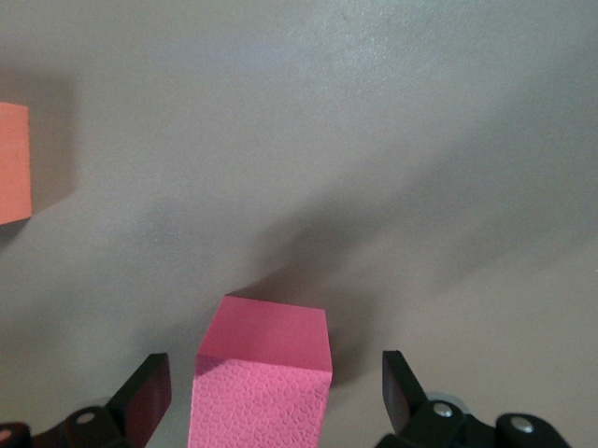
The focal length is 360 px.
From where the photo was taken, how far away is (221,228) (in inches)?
7.91

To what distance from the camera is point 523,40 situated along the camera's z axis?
177 mm

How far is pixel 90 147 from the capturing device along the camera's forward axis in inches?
7.57

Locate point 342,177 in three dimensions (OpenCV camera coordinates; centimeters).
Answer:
(2.2, -2.5, 19.3)

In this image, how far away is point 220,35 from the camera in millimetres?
179

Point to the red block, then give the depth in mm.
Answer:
[266,374], 147 mm

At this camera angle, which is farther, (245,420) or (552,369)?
(552,369)

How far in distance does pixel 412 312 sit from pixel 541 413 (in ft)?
0.357

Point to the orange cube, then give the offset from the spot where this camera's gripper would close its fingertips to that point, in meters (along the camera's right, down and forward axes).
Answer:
(11, 164), offset (-0.137, -0.091, 0.019)

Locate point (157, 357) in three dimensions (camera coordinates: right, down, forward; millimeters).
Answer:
(-57, 52, 141)

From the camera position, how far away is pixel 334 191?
195mm

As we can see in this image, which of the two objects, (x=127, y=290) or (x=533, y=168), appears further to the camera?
(x=127, y=290)

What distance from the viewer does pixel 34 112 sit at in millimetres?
189

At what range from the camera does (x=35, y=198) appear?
19.8 cm

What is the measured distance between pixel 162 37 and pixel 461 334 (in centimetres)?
23.1

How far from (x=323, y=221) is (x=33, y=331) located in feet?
0.618

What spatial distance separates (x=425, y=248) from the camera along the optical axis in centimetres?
20.1

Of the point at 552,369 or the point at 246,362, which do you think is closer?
the point at 246,362

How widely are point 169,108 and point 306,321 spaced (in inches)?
5.21
